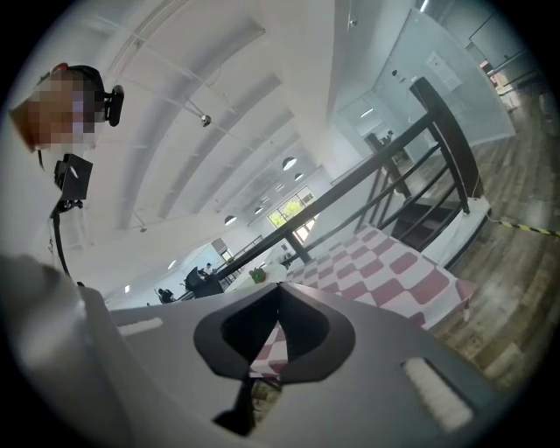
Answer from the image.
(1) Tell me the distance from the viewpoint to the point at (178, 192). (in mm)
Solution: 3567 mm
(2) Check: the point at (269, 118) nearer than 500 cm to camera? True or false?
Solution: true
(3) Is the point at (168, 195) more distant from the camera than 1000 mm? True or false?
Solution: true
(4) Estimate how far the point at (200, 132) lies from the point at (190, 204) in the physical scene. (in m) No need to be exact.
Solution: 2.68 m
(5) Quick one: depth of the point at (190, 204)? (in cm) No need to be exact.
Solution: 432 cm
